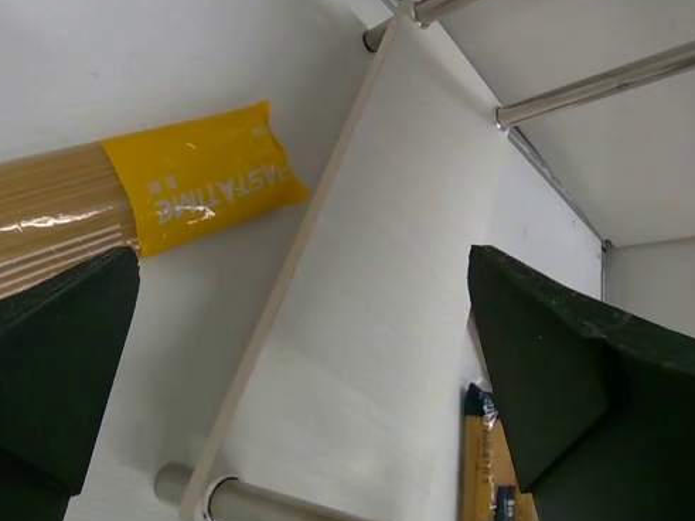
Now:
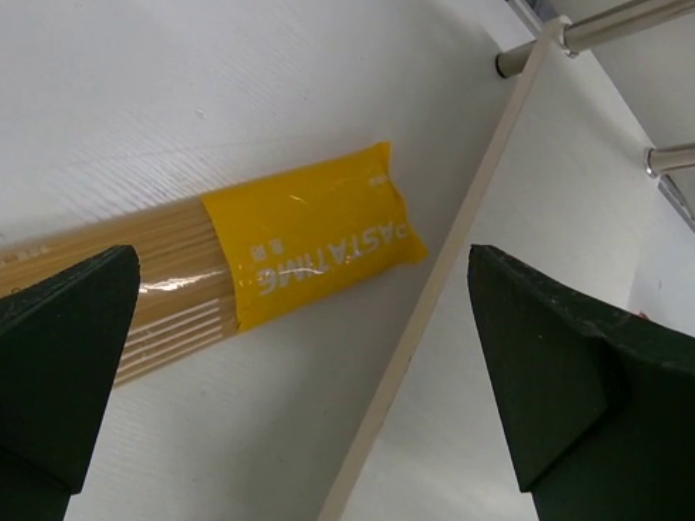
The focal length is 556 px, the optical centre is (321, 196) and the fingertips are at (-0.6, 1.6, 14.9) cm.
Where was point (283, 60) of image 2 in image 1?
[170, 30]
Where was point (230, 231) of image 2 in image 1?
[128, 169]
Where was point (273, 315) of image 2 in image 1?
[173, 243]
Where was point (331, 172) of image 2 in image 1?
[218, 123]
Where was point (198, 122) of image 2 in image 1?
[93, 82]
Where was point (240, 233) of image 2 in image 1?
[137, 171]
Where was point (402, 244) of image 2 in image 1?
[285, 185]
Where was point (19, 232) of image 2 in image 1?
out of view
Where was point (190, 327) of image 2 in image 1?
[95, 249]
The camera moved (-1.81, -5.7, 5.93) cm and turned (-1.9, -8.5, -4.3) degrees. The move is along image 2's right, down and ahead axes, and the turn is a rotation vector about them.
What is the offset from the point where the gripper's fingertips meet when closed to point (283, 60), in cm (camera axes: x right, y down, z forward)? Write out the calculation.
Match in image 1: (170, 30)
Lens distortion: small
Corrected for the turn = (170, 30) rotated by (1.9, 8.5, 4.3) degrees = (268, 7)
Shift in y = 7 - 60 = -53 px
Pixels from centre = 7 - 196 = -189 px
Depth = (focal length × move down - pixels from centre × move ahead) / shift = (556 × (-5.7) - (-189) × 5.93) / (-53) = (-3169.2 - (-1120.77)) / (-53) = -2048.43 / (-53) = 38.6 cm
Right of the camera = (x - centre x) × depth / focal length = (283 - 321) × 38.6 / 556 = -2.6 cm
Down from the camera = (y - centre y) × depth / focal length = (60 - 196) × 38.6 / 556 = -9.4 cm
Offset = (right, down, depth) - fingertips = (-2.6, -9.4, 38.6) - (-0.6, 1.6, 14.9) = (-2.0, -11.0, 23.7) cm
Between the fingers? no
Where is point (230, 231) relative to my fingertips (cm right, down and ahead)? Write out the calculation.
Match in image 1: (128, 169)
Lens distortion: small
Corrected for the turn = (128, 169) rotated by (1.9, 8.5, 4.3) degrees = (219, 141)
Shift in y = 141 - 231 = -90 px
Pixels from centre = 141 - 196 = -55 px
Depth = (focal length × move down - pixels from centre × move ahead) / shift = (556 × (-5.7) - (-55) × 5.93) / (-90) = (-3169.2 - (-326.15)) / (-90) = -2843.05 / (-90) = 31.6 cm
Right of the camera = (x - centre x) × depth / focal length = (230 - 321) × 31.6 / 556 = -5.2 cm
Down from the camera = (y - centre y) × depth / focal length = (231 - 196) × 31.6 / 556 = 2.0 cm
Offset = (right, down, depth) - fingertips = (-5.2, 2.0, 31.6) - (-0.6, 1.6, 14.9) = (-4.6, 0.4, 16.7) cm
Between the fingers? no
